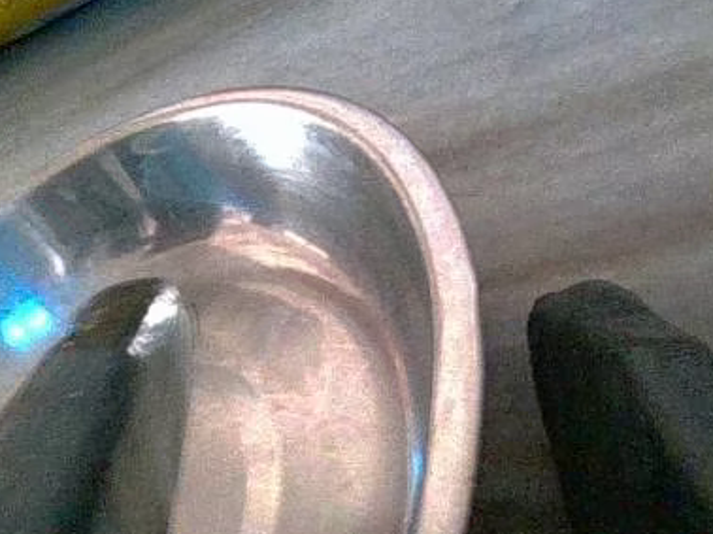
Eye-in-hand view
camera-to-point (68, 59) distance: 299mm.
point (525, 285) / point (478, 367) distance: 43mm.
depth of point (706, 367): 72mm.
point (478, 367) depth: 76mm.
